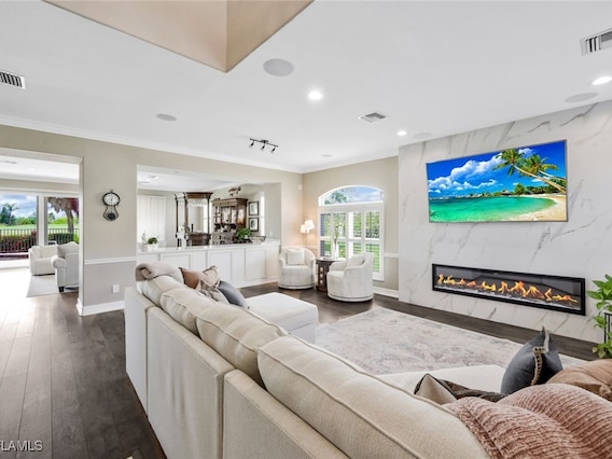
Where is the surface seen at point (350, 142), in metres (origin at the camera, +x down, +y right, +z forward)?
(-1.48, 0.78, 4.81)

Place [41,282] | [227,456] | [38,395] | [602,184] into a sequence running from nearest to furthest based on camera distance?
1. [227,456]
2. [38,395]
3. [602,184]
4. [41,282]

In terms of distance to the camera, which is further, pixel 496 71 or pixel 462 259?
pixel 462 259

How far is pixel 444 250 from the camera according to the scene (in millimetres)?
4441

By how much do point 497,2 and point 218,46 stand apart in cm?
214

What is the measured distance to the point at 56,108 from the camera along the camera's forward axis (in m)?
3.45

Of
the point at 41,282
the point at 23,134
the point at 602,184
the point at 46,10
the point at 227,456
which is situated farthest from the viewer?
the point at 41,282

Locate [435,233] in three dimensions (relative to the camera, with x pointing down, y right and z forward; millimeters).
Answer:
(61, 2126, 4550)

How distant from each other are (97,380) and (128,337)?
0.51 metres

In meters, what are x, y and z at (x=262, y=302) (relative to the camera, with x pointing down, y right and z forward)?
(0.78, -0.46, 3.06)

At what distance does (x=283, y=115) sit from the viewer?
362 centimetres

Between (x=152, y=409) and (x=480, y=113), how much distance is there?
176 inches

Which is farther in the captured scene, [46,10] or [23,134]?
[23,134]

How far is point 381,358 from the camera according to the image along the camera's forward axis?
2842 millimetres

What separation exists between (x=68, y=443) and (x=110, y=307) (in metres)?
3.14

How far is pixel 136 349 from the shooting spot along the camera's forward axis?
85.1 inches

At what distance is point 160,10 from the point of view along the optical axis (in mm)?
2215

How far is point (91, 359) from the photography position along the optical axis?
289cm

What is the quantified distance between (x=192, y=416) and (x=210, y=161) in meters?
5.04

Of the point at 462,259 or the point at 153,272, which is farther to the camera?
the point at 462,259

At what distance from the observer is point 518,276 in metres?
3.73

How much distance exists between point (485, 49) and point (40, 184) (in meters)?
10.9

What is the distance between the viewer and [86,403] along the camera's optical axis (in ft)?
7.13
